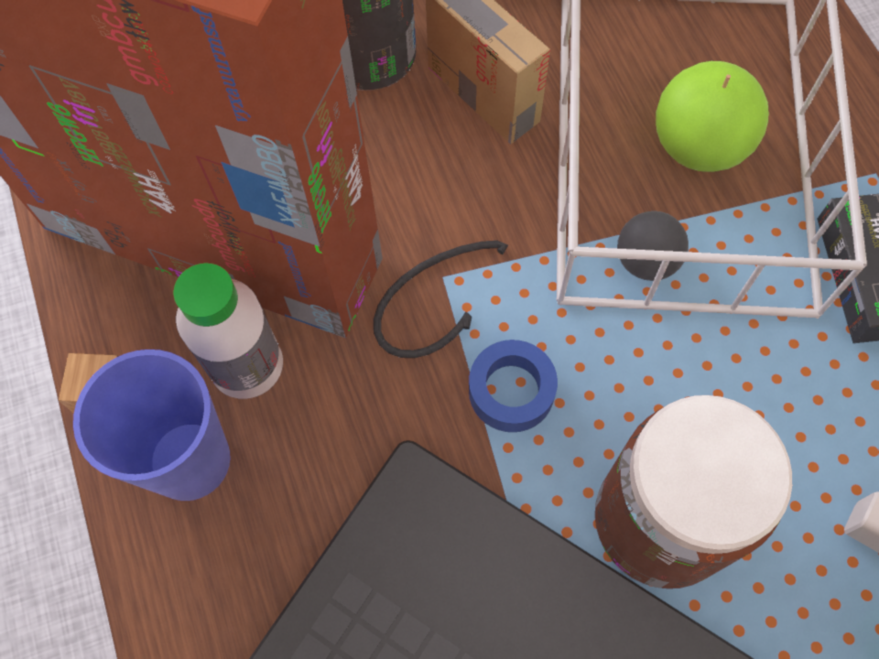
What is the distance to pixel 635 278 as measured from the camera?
0.61 metres

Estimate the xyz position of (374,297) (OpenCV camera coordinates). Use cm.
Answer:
(-4.1, -2.0, 60.5)

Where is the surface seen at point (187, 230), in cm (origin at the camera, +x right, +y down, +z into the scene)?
(-13.9, -5.5, 52.9)

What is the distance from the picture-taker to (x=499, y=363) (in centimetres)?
57.6

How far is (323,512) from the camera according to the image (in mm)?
554

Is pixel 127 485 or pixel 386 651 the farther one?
pixel 127 485

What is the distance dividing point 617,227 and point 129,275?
1.030ft

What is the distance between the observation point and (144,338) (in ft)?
1.96

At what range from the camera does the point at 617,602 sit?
52.0cm

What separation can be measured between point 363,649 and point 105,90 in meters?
0.31

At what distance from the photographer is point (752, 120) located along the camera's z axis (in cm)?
58.5

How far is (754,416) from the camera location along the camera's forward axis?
1.469ft

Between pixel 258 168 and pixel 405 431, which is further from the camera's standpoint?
pixel 405 431

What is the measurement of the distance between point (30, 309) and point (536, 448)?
1.09m

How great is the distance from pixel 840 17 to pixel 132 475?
56.4cm

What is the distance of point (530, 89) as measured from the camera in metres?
0.60
